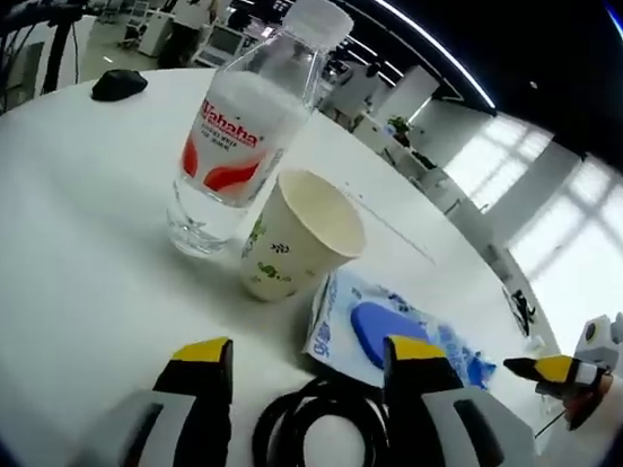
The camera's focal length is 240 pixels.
**With view-space z negative in front of the camera, would the paper cup or the blue tissue pack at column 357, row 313 have a z of smaller magnitude? Answer the paper cup or the blue tissue pack.**
the paper cup

**Once the picture is rotated 180 degrees, which would have the smaller top-origin y pixel value, the paper cup or the blue tissue pack?**
the blue tissue pack

**Suppose one were moved onto the camera's line of sight to the other, both keeping their distances. Which of the blue tissue pack or the paper cup would do the blocking?**
the paper cup

